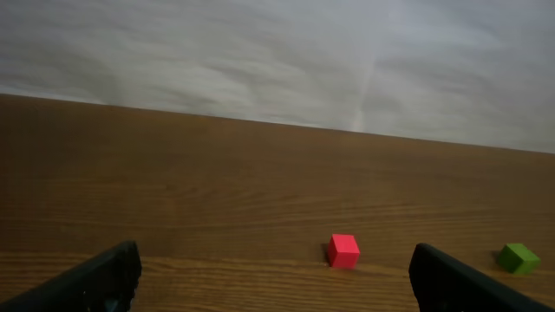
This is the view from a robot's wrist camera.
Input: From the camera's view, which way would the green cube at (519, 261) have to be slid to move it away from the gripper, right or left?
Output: right
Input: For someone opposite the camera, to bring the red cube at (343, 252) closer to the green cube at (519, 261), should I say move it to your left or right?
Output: left
